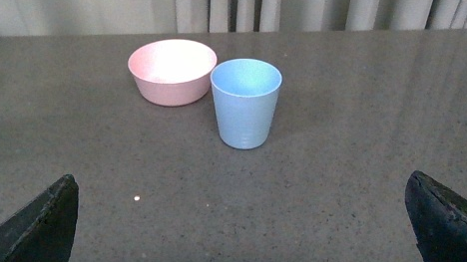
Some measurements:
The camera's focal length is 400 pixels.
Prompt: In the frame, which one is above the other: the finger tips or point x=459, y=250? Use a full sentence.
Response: In the frame, the finger tips are above point x=459, y=250.

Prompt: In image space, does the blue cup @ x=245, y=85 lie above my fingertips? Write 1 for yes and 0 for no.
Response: 1.

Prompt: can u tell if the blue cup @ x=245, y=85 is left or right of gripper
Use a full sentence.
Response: With respect to the fingers, the blue cup @ x=245, y=85 is located on the right.

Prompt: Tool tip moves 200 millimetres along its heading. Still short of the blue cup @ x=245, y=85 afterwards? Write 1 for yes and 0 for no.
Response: 1

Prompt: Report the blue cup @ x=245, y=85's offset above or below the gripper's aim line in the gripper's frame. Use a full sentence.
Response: The TCP, moving up or down in the tool frame to center on the blue cup @ x=245, y=85, needs to go 156 millimetres down.

